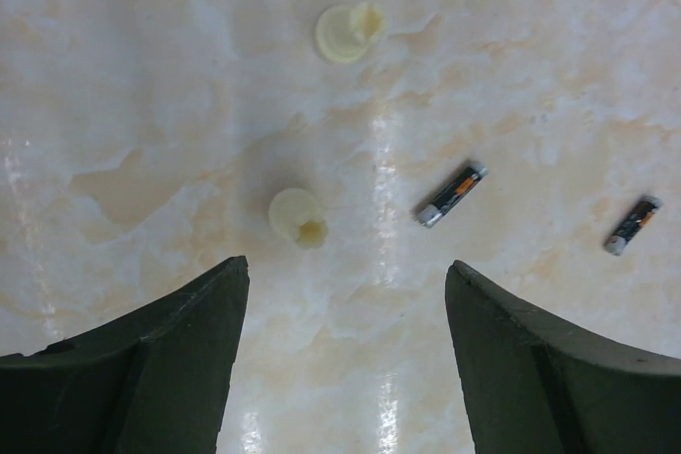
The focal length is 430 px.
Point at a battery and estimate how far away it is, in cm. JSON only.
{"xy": [474, 171], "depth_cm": 21.9}
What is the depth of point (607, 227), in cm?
26.5
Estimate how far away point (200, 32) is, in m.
0.17
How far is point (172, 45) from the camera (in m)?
0.17
